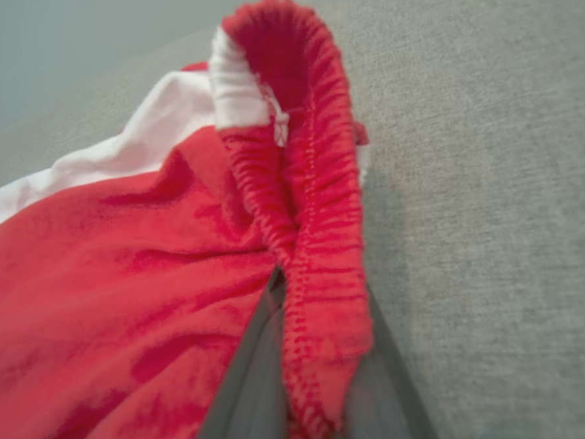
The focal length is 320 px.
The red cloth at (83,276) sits 0.138 m from the camera.
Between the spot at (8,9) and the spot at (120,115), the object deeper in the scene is the spot at (8,9).
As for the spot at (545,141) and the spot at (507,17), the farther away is the spot at (507,17).
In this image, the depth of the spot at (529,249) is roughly 0.084 m.
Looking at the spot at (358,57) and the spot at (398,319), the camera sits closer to the spot at (398,319).
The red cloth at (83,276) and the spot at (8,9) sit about 0.722 m from each other.
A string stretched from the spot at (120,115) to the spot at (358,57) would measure 0.186 m.
